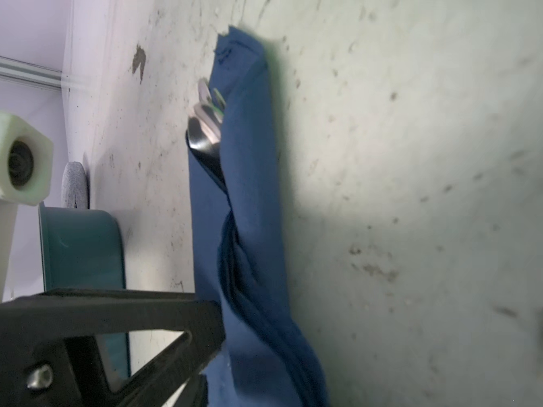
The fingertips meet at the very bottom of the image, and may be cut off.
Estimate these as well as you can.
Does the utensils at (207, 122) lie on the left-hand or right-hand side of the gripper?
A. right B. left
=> B
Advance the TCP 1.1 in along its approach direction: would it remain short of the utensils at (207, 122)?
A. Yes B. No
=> A
